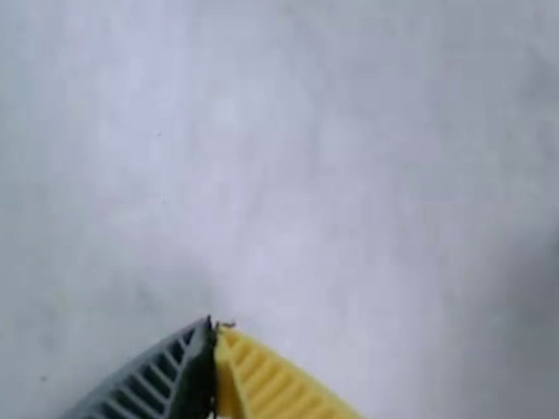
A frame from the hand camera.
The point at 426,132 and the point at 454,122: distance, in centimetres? 0.7 cm
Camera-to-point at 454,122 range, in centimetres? 14.4 cm
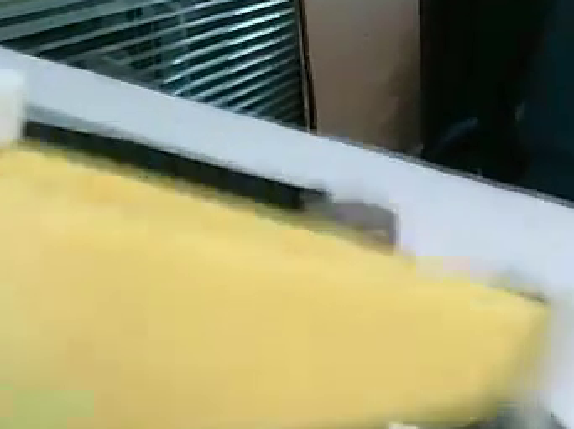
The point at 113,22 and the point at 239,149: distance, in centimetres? 78.8 cm
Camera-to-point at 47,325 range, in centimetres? 7.4 cm
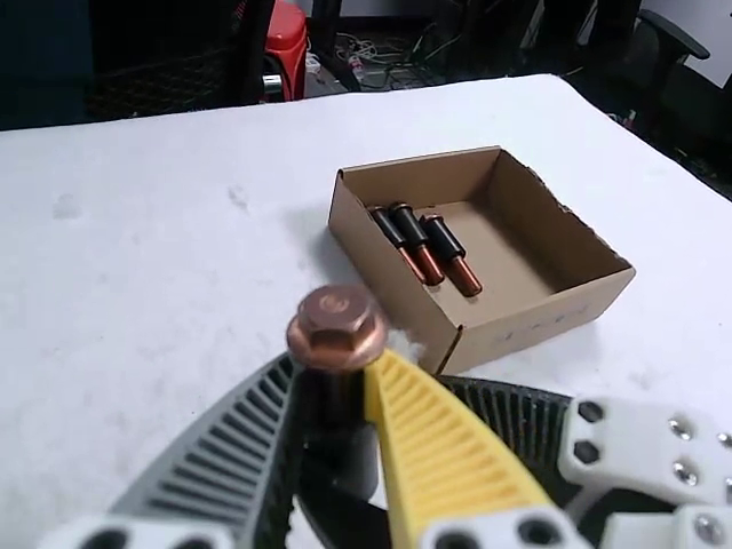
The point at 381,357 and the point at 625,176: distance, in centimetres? 48.0 cm
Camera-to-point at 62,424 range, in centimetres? 24.5 cm
